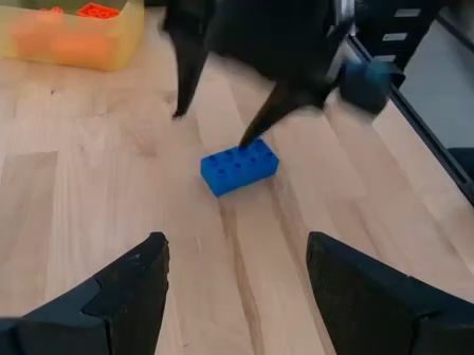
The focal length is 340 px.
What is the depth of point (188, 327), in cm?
23.4
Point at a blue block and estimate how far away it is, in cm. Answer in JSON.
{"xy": [237, 167], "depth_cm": 28.7}
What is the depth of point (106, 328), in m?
0.058
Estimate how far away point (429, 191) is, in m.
0.316
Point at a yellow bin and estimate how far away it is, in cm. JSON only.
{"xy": [62, 32], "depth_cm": 37.0}
